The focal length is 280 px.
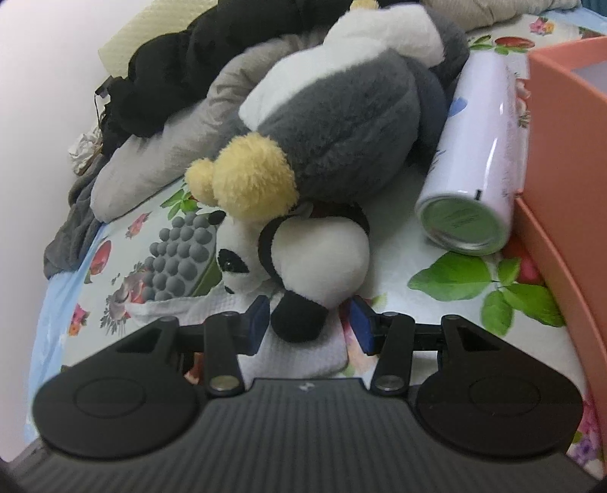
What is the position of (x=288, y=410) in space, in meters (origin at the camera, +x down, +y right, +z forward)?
(0.035, -0.004, 0.048)

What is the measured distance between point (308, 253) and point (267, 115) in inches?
3.47

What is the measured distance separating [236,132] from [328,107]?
0.10 m

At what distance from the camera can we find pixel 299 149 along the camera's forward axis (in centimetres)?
13.2

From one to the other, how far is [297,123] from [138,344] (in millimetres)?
120

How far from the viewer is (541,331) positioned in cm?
11.1

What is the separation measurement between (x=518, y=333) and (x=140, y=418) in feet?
0.56

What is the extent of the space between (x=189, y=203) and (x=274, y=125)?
0.784 feet

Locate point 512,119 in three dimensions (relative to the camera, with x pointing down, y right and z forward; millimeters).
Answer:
(-79, 140, 144)

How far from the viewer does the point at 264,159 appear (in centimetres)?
12.8

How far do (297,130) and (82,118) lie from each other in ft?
6.27

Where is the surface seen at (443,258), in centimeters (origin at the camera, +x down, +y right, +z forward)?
(1.5, 8.7, 16.7)

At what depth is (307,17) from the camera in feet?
0.93

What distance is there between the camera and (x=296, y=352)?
160 mm

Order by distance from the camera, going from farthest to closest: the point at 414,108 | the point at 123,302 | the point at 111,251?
the point at 111,251, the point at 123,302, the point at 414,108

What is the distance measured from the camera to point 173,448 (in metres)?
0.04

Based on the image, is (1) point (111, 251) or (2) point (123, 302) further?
(1) point (111, 251)

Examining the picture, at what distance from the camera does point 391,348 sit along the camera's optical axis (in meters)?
0.07

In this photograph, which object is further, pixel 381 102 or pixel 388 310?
pixel 388 310

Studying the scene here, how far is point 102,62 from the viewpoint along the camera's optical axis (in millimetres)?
1144

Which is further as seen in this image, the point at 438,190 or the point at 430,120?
the point at 430,120

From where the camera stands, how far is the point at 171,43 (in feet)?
1.25

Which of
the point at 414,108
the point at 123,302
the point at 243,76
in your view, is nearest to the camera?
the point at 414,108
